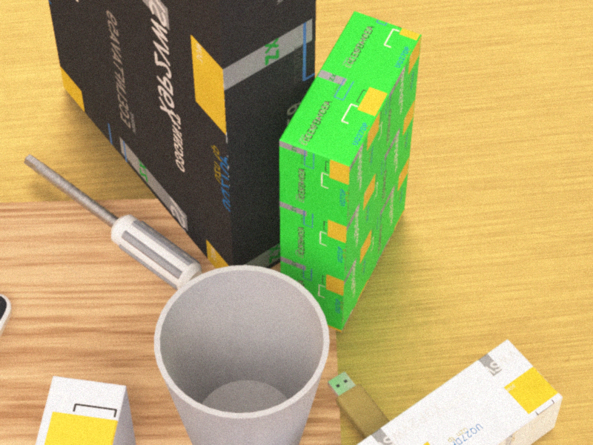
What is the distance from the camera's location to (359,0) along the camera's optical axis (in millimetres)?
1149

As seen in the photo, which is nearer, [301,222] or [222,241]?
[301,222]

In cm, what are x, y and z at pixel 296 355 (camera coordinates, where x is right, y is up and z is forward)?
(0.0, -7.3, 94.4)

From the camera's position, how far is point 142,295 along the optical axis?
1.02 meters

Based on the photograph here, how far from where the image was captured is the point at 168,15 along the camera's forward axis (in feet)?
2.86

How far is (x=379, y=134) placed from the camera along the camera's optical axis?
2.979 feet

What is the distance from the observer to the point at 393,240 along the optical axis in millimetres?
1045

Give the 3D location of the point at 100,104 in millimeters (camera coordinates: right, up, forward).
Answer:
(-120, 72, 1057)

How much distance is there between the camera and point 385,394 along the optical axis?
0.99m

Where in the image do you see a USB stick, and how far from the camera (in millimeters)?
(357, 405), 972 millimeters

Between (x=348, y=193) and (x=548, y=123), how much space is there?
25.0 centimetres

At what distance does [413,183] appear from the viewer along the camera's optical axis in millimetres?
1068

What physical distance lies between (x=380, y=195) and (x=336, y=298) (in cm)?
6.4

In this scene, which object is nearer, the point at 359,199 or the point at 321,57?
the point at 359,199

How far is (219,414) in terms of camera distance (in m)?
0.87

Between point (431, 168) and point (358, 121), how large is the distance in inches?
7.86

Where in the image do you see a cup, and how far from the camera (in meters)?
(242, 356), 0.969 meters

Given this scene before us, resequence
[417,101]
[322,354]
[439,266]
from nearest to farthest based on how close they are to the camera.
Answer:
[322,354] → [439,266] → [417,101]

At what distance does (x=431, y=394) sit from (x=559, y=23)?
31.5cm
